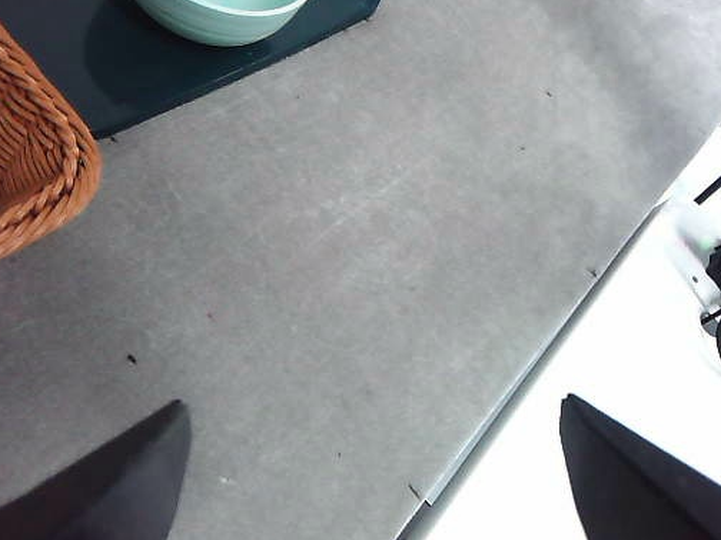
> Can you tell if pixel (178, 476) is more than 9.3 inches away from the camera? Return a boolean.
false
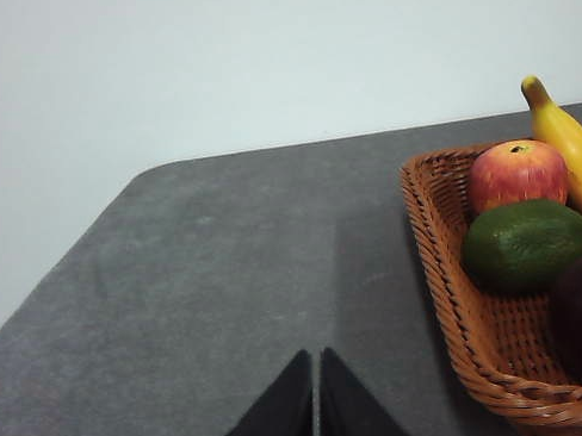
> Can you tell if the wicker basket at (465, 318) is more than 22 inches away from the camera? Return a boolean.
false
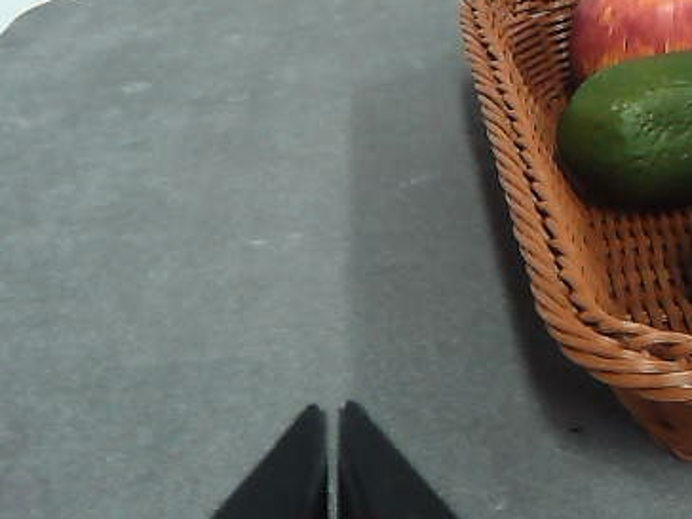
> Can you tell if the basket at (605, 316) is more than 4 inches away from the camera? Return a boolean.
true
